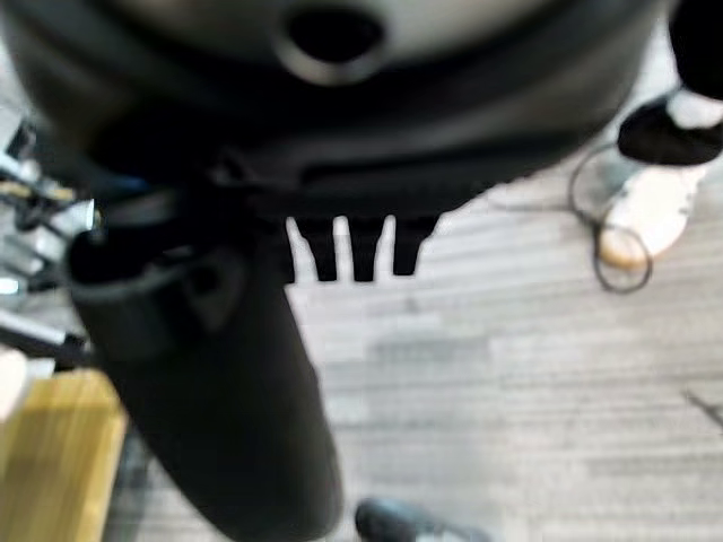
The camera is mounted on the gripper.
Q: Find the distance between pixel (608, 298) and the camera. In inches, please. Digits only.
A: 19.7
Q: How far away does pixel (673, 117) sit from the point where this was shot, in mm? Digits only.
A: 456
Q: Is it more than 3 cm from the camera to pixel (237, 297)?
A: Yes.
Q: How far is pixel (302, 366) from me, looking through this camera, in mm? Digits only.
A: 88
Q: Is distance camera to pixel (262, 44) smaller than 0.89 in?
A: No.
